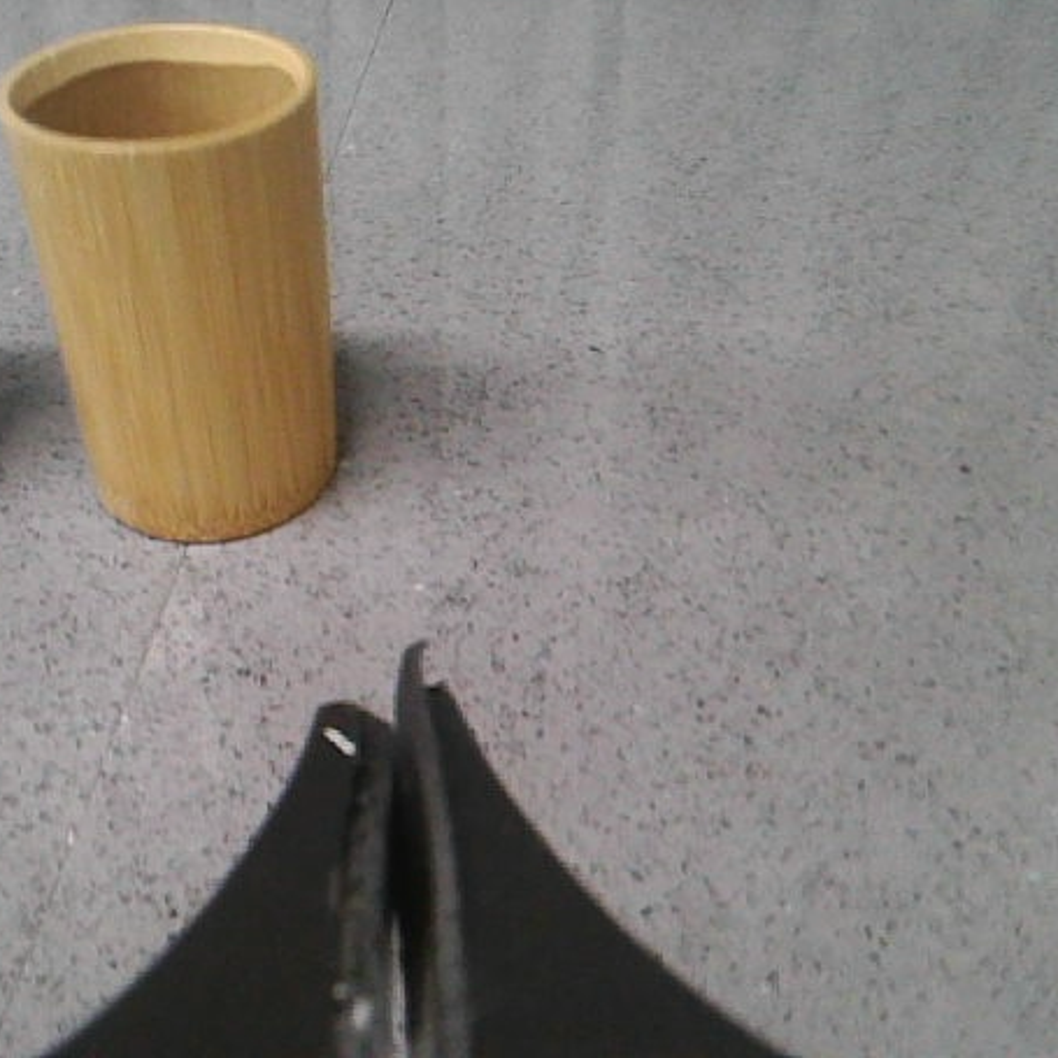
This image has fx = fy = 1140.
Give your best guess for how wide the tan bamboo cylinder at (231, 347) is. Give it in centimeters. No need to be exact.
8 centimeters
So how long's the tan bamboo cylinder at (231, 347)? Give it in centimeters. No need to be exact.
15 centimeters
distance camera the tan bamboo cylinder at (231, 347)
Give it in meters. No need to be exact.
0.31 meters
